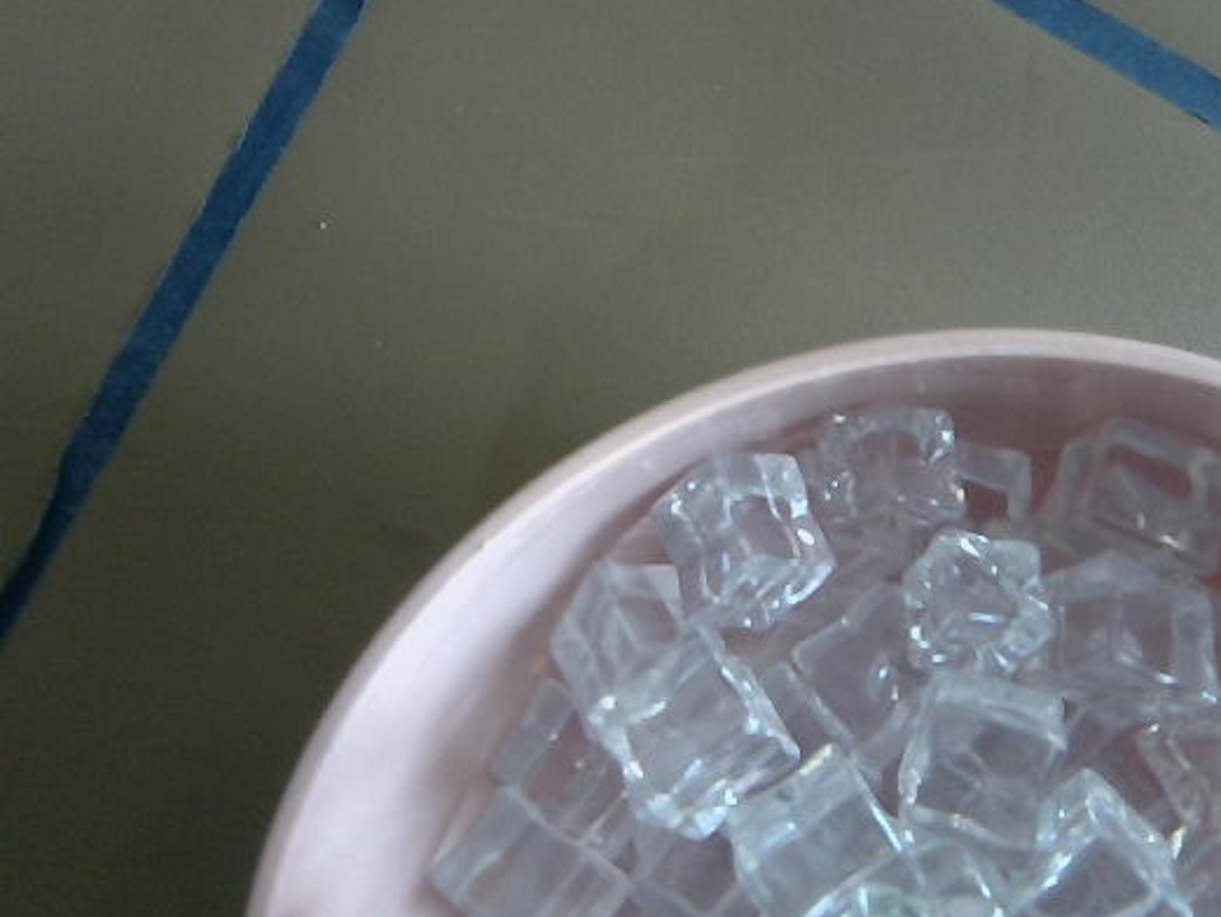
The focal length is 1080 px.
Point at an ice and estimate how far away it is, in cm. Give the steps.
Location: (740, 532)
Opposite edges: (678, 564), (812, 517)
Span in the image = √((812 - 678)² + (564 - 517)²) = 142 px
Actual span ≈ 2.4 cm
Depth = focal length × actual span / span in the image = 1080 × 2.4 / 142 = 18.3 cm
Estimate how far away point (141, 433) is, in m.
0.240
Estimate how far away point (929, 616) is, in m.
0.182
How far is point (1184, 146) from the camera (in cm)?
23.8
